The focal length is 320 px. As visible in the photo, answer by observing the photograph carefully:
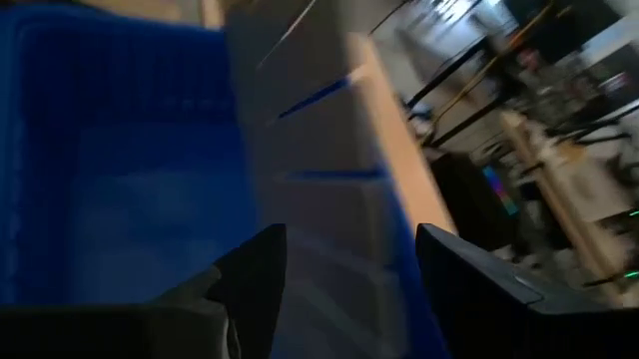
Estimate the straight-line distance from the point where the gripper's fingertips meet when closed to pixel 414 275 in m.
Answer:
0.358

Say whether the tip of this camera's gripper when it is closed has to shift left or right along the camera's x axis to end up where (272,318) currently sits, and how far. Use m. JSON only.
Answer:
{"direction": "left", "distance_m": 0.025}

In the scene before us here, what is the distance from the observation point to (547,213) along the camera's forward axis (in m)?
2.057

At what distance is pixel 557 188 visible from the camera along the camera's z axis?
1729mm

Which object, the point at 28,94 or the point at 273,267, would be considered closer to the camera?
the point at 273,267

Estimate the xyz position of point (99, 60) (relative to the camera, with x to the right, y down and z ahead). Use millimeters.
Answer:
(-303, -164, 436)

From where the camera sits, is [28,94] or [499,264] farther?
[28,94]

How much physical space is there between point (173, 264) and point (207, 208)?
0.103m

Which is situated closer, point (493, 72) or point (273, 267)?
point (273, 267)

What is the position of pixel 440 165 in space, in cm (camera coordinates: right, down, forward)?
(69.6, -9.3, 189.5)

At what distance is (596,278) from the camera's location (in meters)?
1.567

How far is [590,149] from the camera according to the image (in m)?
2.101

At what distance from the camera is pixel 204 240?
513mm

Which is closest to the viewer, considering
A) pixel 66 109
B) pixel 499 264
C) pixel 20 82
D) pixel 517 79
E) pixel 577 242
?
pixel 499 264

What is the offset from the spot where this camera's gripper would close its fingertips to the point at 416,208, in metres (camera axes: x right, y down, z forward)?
(0.265, 0.063, 0.834)

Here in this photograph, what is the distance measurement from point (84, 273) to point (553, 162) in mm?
2120

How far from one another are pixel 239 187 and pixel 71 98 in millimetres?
272

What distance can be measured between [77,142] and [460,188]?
177.5 cm

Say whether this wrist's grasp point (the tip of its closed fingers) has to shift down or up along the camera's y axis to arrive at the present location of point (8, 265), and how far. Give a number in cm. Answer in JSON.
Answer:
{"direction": "down", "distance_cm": 4.8}

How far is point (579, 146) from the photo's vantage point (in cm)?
213.7

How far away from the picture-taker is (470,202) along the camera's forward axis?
179.1 centimetres

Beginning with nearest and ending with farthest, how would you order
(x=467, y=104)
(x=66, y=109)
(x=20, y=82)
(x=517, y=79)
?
(x=20, y=82), (x=66, y=109), (x=517, y=79), (x=467, y=104)

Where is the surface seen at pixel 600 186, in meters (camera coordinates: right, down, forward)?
(1.407, 0.031, 1.616)

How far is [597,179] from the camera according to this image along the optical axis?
5.316 feet

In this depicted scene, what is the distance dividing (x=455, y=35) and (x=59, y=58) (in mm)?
5213

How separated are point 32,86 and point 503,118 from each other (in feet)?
6.891

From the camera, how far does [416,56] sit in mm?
3819
